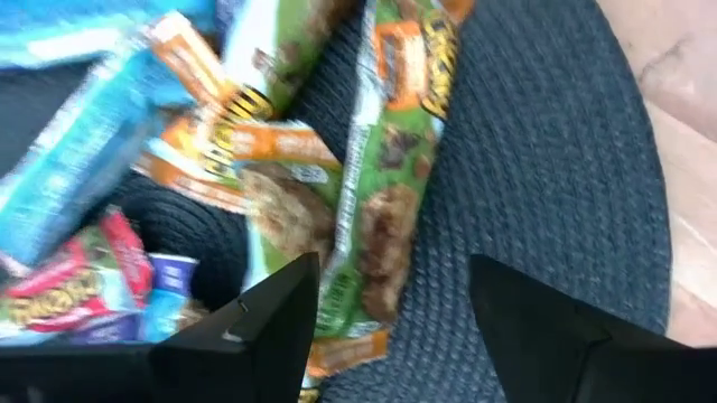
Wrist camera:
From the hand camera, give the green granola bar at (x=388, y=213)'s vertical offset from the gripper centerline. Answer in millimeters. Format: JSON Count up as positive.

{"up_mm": 16}

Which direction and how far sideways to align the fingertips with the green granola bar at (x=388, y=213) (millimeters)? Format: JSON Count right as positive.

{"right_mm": -2}

